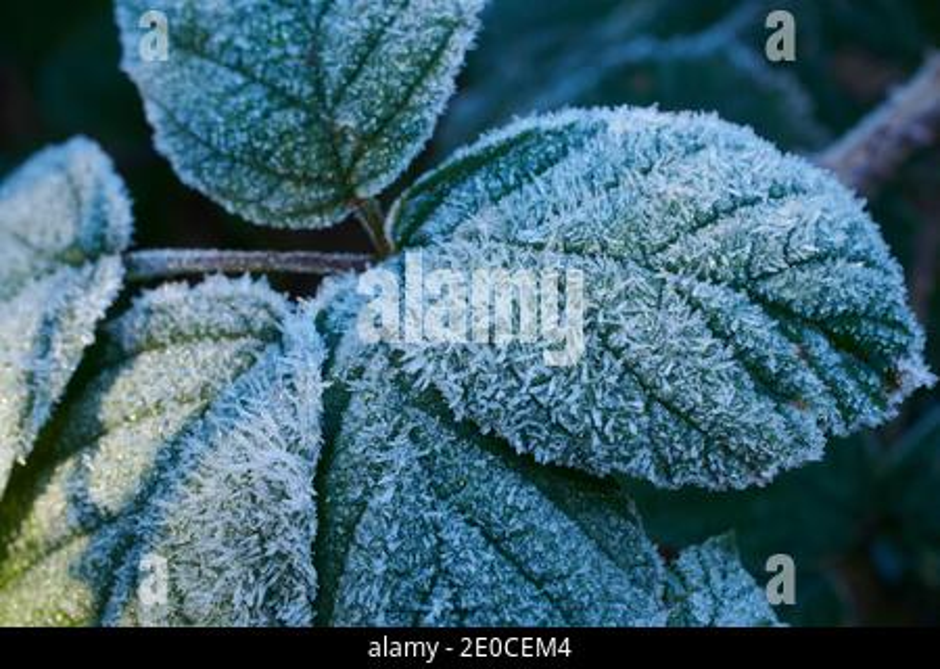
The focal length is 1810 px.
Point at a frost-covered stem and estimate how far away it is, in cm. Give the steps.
Pixel: (239, 262)
Opposite edges: (126, 262), (370, 260)
Size in pixels = √((370 - 126)² + (262 - 260)²) = 244 px
Actual size ≈ 2.6 cm
Distance from the camera = focal length · actual size / size in pixels = 1810 · 2.6 / 244 = 19.3 cm
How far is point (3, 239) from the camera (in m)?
0.20
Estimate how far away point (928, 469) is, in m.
0.26
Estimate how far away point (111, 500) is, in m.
0.18
